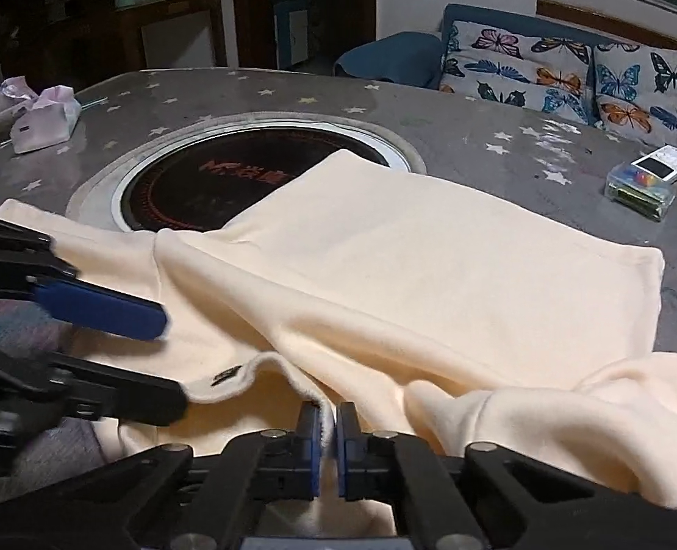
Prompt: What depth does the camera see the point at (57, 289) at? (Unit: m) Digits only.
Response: 0.150

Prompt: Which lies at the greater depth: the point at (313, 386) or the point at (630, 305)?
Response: point at (630, 305)

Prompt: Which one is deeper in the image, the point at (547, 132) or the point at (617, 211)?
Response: point at (547, 132)

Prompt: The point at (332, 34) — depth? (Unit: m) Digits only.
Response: 3.457

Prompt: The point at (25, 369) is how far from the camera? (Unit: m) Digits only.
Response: 0.104

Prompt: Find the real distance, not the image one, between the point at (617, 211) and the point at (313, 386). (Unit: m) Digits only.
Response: 0.328

